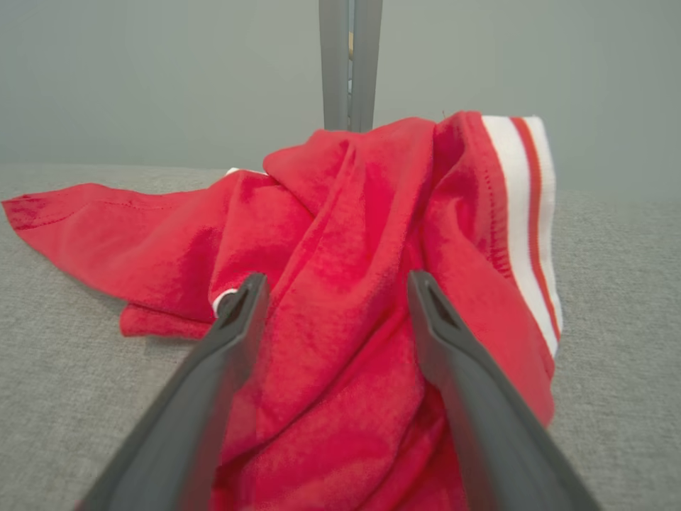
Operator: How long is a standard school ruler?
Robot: A standard school ruler is about 30 centimetres long.
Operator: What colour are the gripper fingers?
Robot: The gripper fingers are dark grey.
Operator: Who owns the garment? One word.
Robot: Unknown
Operator: Check whether the distance from the camera to the bunched red cloth located at x=352, y=213 is below 11 in.
Robot: yes
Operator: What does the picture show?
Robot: A crumpled red garment with white trim lies on a grey fabric surface between two dark gripper fingers.
